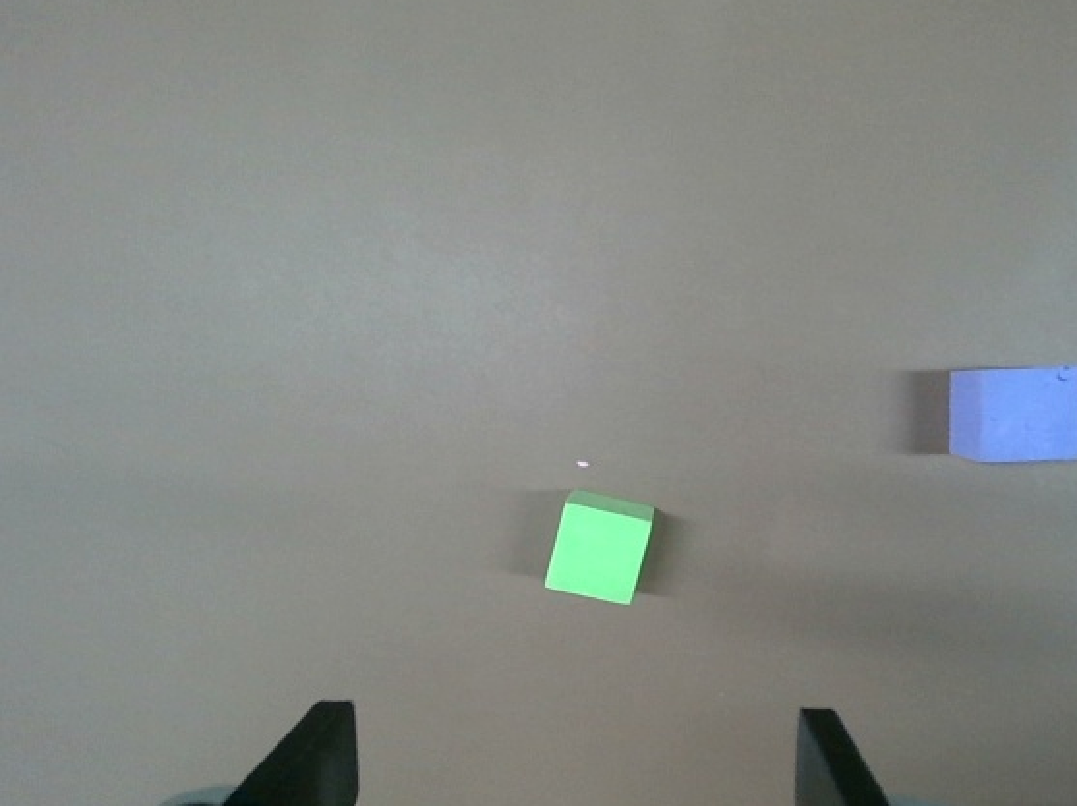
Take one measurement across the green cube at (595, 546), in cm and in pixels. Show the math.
Real size ≈ 5.8 cm
Edges: (558, 537), (642, 557)
Apparent size = √((642 − 558)² + (557 − 537)²) = 86 px
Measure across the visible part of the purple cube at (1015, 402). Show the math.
Real size ≈ 5.8 cm
Edges: (1014, 369), (1017, 460)
Apparent size = √((1017 − 1014)² + (460 − 369)²) = 91 px
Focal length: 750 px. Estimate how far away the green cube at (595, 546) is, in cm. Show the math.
Distance from the camera = focal length × real size ÷ apparent size = 750 × 5.8 ÷ 86 = 50.6 cm
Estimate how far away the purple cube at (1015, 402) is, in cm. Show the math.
Distance from the camera = focal length × real size ÷ apparent size = 750 × 5.8 ÷ 91 = 47.8 cm
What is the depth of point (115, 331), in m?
0.569
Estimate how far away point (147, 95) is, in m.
0.548
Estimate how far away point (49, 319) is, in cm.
57.1
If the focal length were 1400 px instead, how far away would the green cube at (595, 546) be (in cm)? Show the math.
Distance from the camera = focal length × real size ÷ apparent size = 1400 × 5.8 ÷ 86 = 94.4 cm
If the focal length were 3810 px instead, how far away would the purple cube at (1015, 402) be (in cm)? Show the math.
Distance from the camera = focal length × real size ÷ apparent size = 3810 × 5.8 ÷ 91 = 242.8 cm
